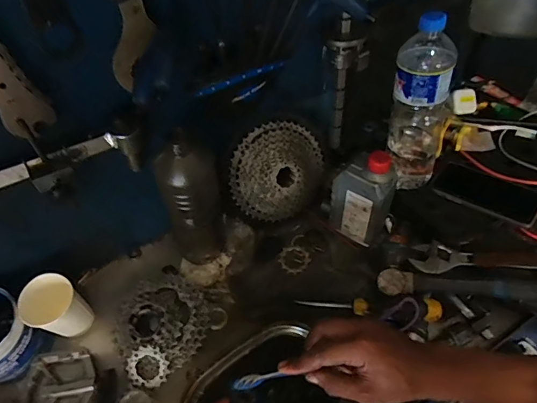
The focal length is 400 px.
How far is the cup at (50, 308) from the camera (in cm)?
55.7
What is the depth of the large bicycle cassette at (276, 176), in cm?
64.9
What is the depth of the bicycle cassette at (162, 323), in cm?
58.0
